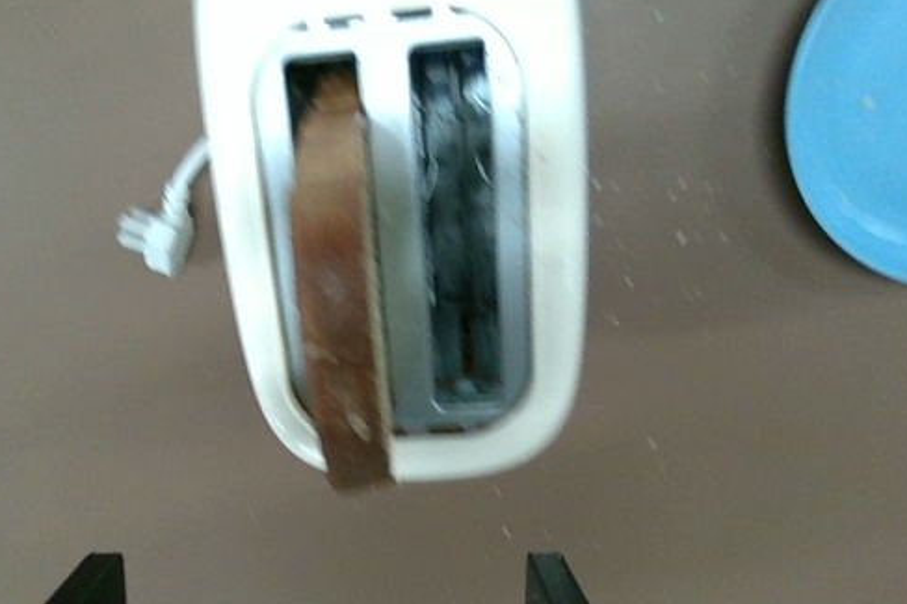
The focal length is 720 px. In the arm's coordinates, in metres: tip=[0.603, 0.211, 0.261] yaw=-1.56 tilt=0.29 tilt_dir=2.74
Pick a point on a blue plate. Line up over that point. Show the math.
Blue plate: pixel (876, 69)
Where the gripper would land: (350, 477)
Offset right in the image ≈ 0.234 m
Offset up in the image ≈ 0.094 m
Image right, in the arm's axes = (cos(yaw), sin(yaw)) = (cos(-1.56), sin(-1.56)) = (0.011, -1.000)
Image up, in the arm's axes = (-sin(yaw), cos(yaw)) = (1.000, 0.011)
Move = offset right × image right + offset up × image up = 0.234 × (0.011, -1.000) + 0.094 × (1.000, 0.011) = (0.097, -0.233) m
Target = tip + move = (0.603, 0.211) + (0.097, -0.233) = (0.700, -0.022) m
Length of the move = √(0.097² + (-0.233)²) = 0.252 m
Lined up to begin with (within 0.02 m)? 0.252 ≥ 0.02, so no
